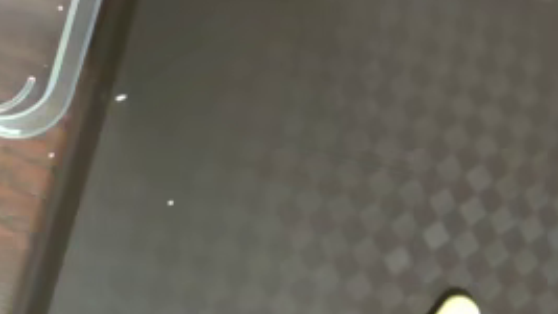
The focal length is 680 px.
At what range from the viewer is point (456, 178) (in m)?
0.381

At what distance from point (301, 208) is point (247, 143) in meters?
0.043

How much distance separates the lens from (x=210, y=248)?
1.093 feet

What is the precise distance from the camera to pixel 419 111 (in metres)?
0.377

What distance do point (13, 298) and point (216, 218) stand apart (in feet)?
0.339

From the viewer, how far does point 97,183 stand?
1.038 feet

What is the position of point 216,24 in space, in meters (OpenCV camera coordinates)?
(-0.033, -0.068, 0.343)

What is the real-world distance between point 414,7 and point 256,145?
118 millimetres

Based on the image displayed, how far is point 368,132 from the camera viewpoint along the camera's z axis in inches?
14.43

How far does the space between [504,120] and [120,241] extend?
0.714 ft

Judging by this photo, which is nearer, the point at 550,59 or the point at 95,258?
the point at 95,258

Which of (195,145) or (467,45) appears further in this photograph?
(467,45)

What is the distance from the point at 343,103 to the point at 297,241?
0.247 feet

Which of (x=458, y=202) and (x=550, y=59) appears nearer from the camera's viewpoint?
(x=458, y=202)

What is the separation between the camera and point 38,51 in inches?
12.23

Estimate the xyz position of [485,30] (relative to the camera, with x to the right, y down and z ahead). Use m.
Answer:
(0.110, -0.070, 0.395)

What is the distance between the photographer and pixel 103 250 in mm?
315

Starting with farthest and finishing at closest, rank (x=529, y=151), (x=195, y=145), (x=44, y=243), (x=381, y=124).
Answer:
(x=529, y=151)
(x=381, y=124)
(x=195, y=145)
(x=44, y=243)

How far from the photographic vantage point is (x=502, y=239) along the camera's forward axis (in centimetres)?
38.7

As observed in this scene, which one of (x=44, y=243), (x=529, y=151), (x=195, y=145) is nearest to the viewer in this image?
(x=44, y=243)

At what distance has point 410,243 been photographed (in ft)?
1.212

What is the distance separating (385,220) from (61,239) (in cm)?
16.4

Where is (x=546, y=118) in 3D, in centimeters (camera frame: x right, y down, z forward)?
(14.3, -2.2, 40.3)
